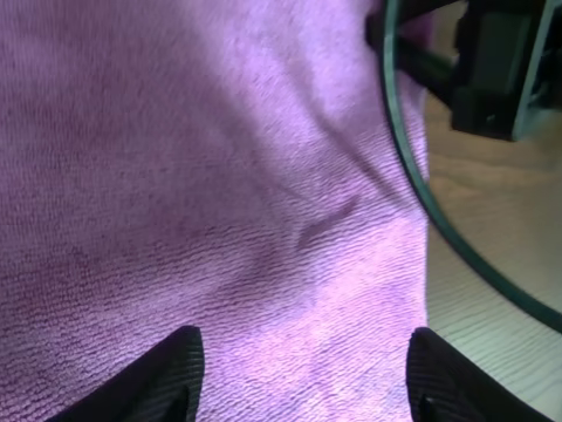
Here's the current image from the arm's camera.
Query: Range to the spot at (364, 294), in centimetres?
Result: About 18.7 cm.
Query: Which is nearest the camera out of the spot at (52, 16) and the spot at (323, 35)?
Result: The spot at (52, 16).
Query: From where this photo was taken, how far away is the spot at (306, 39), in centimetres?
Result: About 18.6 cm.
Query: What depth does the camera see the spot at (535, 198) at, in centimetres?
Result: About 33.0 cm.
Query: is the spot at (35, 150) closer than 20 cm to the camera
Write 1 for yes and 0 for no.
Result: 1
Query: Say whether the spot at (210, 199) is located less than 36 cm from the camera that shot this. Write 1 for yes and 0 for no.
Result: 1
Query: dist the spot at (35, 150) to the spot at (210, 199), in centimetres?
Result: About 6.3 cm.
